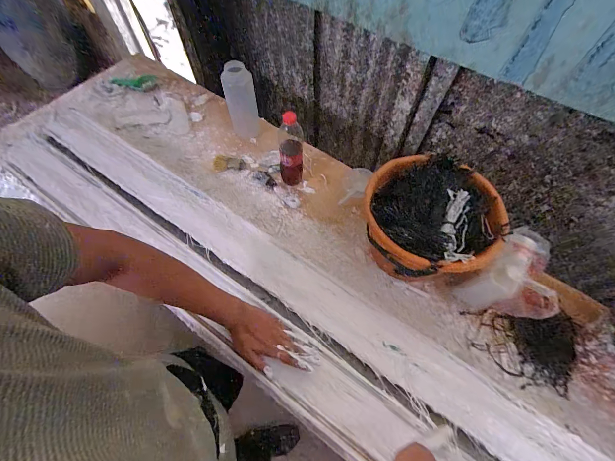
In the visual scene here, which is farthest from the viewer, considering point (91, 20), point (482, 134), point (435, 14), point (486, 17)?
point (91, 20)

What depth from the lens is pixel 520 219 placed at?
1215 mm

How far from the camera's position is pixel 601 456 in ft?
1.740

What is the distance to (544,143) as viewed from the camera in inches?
38.75

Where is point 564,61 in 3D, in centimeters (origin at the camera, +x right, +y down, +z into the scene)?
(65.0, -42.8, 75.5)

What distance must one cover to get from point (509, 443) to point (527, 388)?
13.4 cm

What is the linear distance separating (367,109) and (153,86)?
87.0 centimetres

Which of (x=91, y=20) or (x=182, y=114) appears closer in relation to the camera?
(x=182, y=114)

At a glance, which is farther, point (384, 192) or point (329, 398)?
point (384, 192)

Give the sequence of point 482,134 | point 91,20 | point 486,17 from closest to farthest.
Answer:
point 486,17, point 482,134, point 91,20

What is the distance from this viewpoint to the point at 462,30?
86.8cm

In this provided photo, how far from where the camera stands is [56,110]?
0.887 m

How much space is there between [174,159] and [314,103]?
0.855 m

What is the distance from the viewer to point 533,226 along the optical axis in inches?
47.16

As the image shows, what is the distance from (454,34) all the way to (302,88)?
781 mm

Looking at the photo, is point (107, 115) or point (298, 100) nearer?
point (107, 115)

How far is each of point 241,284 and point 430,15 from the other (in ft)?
3.200

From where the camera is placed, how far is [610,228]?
1.052 m

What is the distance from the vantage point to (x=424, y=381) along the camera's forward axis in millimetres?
574

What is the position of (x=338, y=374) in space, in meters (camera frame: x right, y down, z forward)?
(0.062, 0.281, 0.582)

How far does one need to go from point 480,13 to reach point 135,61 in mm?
1167

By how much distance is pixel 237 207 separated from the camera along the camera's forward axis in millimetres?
808

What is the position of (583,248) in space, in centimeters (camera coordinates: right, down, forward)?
(105.9, 6.9, 114.4)
